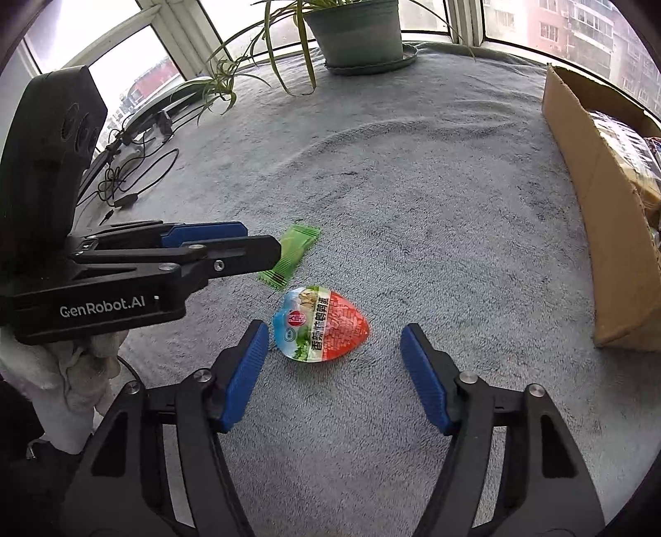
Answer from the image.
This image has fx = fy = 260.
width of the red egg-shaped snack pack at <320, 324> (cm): 4
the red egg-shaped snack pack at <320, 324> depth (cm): 12
